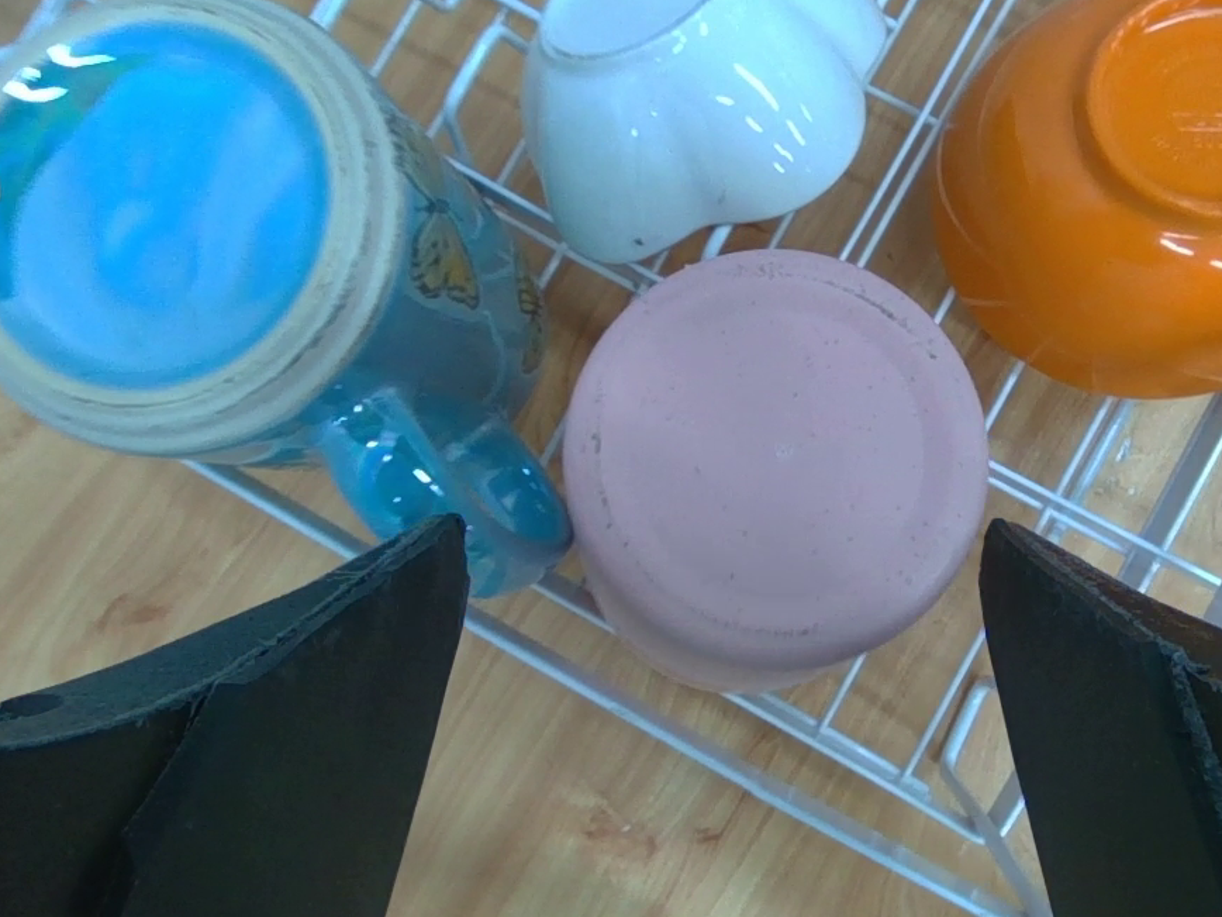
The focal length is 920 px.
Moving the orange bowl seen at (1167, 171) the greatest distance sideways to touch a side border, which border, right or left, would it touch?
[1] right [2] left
2
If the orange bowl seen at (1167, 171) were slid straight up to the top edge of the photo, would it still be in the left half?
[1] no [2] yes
1
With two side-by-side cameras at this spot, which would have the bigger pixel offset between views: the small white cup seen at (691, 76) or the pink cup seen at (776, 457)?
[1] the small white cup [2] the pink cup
2
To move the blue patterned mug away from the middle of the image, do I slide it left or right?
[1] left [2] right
1
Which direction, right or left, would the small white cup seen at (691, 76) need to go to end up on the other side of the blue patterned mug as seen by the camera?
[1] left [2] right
1
